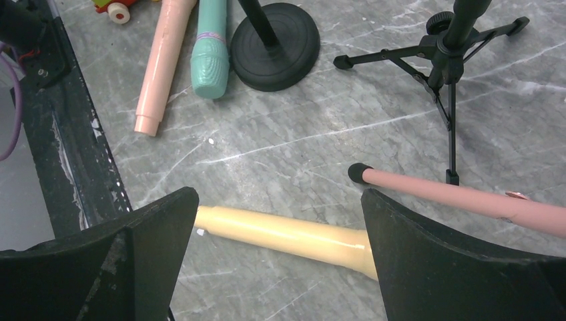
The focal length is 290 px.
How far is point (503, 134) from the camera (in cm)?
26.7
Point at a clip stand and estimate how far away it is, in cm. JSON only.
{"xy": [452, 37], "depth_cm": 19.8}
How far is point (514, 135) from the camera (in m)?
0.264
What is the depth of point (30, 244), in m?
0.392
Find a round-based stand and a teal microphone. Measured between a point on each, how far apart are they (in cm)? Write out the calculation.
Round-based stand: at (273, 53), depth ~ 33.1 cm
Teal microphone: at (209, 59), depth ~ 32.4 cm
Difference across the image ~ 7.3 cm
Depth difference = 33.1 - 32.4 = 0.7 cm
Total distance = sqrt(difference across the image**2 + depth difference**2) = sqrt(7.3**2 + 0.7**2) = 7.3 cm
